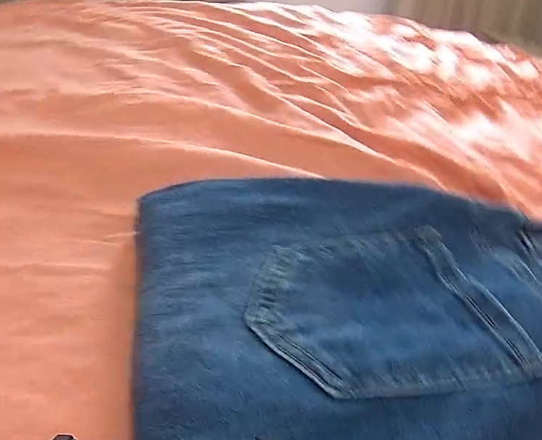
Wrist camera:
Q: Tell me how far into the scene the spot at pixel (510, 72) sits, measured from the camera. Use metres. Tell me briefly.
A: Estimated at 0.938m.
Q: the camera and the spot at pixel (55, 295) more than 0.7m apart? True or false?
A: False
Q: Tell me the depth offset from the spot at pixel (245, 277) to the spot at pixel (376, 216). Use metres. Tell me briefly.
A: Approximately 0.056m.
